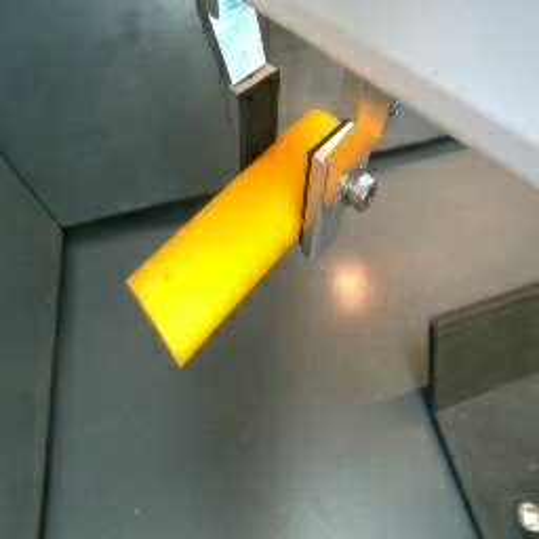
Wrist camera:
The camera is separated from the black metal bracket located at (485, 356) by 17.9 centimeters.
